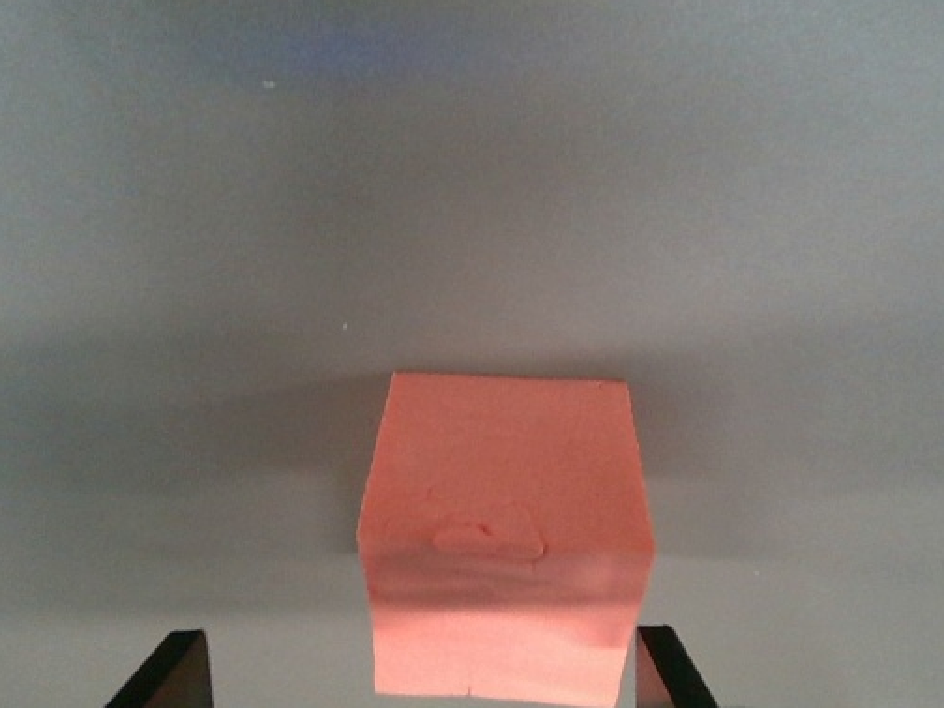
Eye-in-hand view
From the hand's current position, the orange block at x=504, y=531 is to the right.
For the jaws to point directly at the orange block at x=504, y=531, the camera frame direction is up.
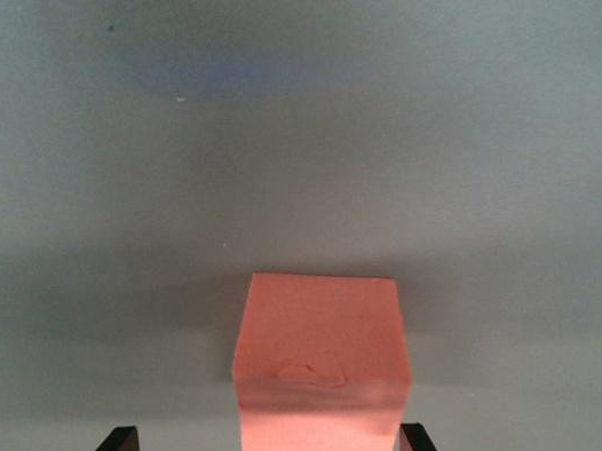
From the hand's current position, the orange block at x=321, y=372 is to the right.
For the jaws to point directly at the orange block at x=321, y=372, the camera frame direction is up.
